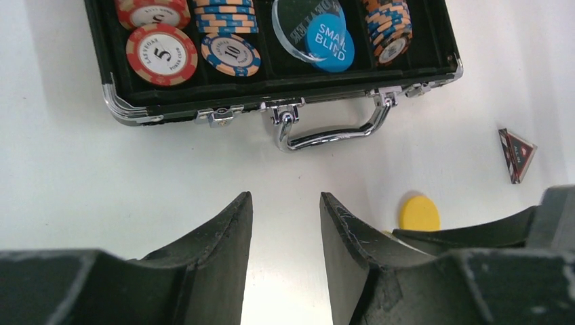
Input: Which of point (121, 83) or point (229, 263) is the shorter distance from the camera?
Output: Between point (229, 263) and point (121, 83), the nearer to the camera turns out to be point (229, 263).
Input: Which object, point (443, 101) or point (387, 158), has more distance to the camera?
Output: Measured from the camera, the farther of point (443, 101) and point (387, 158) is point (443, 101).
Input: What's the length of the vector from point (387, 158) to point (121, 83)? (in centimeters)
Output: The distance separating point (387, 158) and point (121, 83) is roughly 22.2 cm.
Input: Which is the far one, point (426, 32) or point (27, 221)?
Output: Between point (426, 32) and point (27, 221), the object deeper in the scene is point (426, 32).
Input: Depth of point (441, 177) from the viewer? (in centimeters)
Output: The photo places point (441, 177) at a depth of 30.5 cm.
